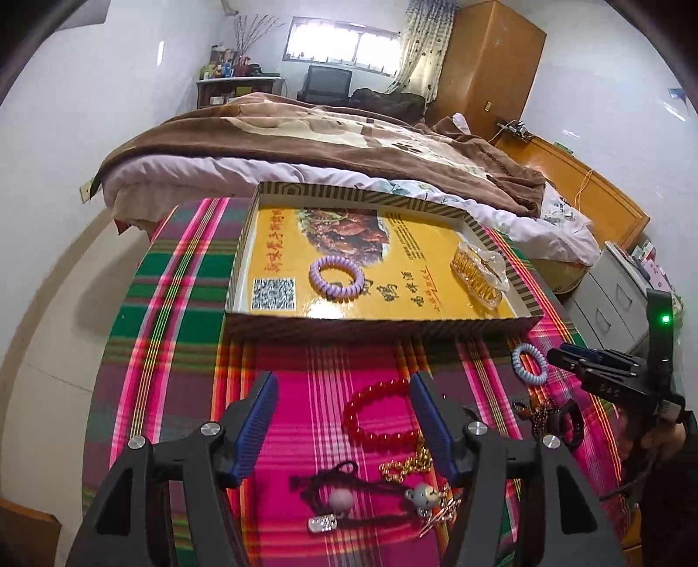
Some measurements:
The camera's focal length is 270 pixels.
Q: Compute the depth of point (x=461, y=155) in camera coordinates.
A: 1.362 metres
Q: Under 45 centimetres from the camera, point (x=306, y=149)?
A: nope
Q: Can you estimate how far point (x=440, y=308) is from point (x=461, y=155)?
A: 1.565 metres
